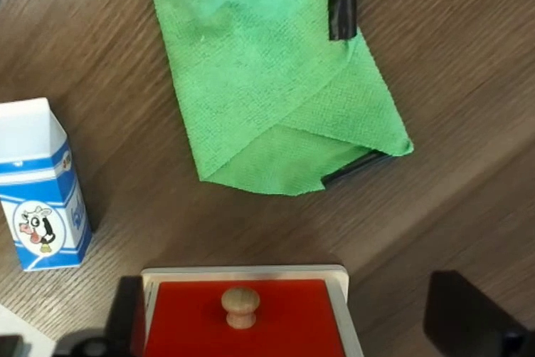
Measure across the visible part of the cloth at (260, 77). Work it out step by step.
Actual span ≈ 11.2 cm
Endpoints: (177, 101), (368, 47)
Apparent span = √((368 - 177)² + (101 - 47)²) = 198 px
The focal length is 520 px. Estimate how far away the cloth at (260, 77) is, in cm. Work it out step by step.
Distance from the camera = focal length · actual span / apparent span = 520 · 11.2 / 198 = 29.4 cm
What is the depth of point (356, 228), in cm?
35.2
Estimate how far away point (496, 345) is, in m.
0.119
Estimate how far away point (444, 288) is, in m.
0.147
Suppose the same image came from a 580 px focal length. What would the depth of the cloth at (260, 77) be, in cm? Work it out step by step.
Distance from the camera = focal length · actual span / apparent span = 580 · 11.2 / 198 = 32.8 cm
